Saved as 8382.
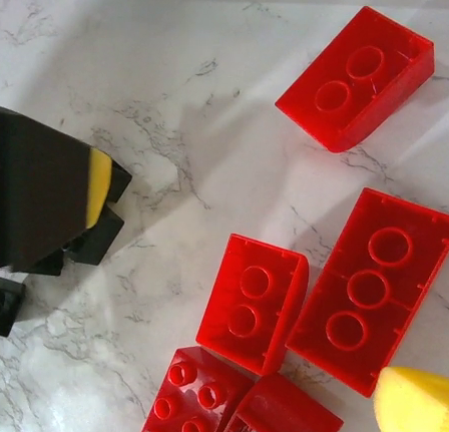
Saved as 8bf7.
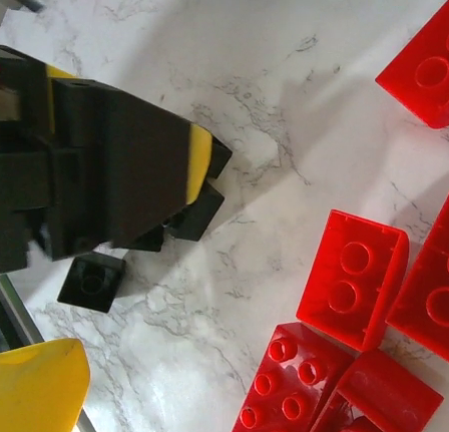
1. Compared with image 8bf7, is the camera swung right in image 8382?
Yes.
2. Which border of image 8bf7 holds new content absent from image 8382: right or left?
Left.
